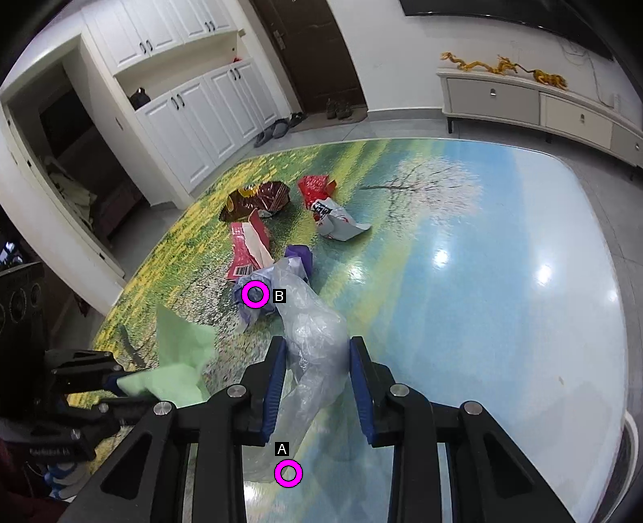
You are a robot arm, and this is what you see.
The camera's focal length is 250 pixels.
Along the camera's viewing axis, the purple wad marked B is 6.2 in out.
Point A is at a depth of 3.9 in.
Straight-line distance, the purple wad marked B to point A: 4.5 in.
